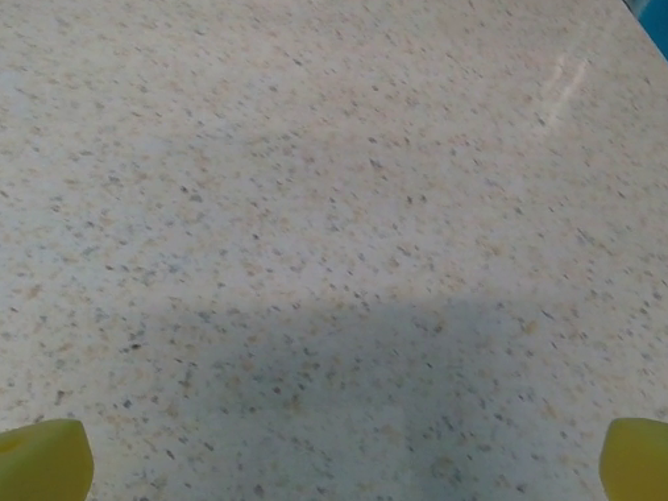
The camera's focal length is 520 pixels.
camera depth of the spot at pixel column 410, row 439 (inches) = 7
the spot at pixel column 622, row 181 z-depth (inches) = 10
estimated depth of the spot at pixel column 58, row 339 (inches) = 7
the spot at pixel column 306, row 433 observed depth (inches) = 7
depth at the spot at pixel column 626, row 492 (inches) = 3
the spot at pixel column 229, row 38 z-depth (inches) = 11
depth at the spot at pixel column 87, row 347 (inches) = 7
